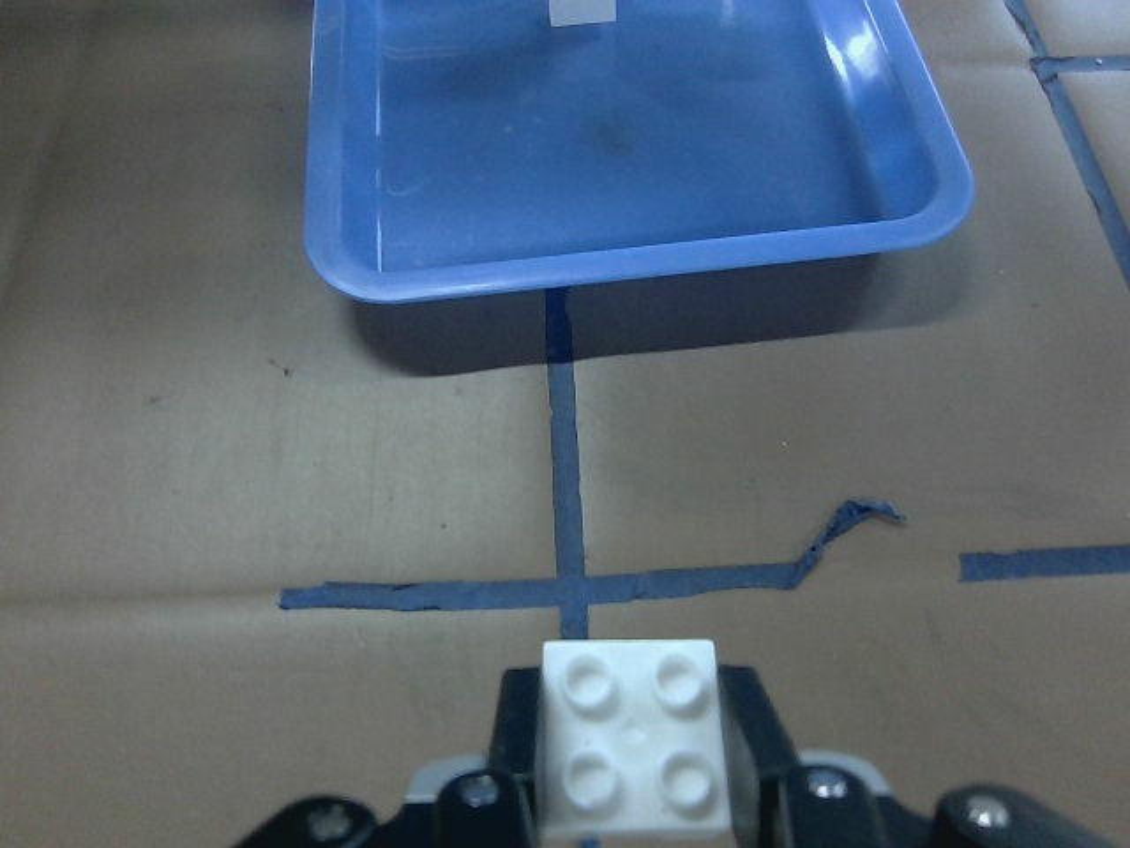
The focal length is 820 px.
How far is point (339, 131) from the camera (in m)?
0.342
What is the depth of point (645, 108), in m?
0.380
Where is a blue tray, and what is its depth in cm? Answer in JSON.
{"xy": [500, 151], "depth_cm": 37.0}
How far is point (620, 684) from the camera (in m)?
0.146
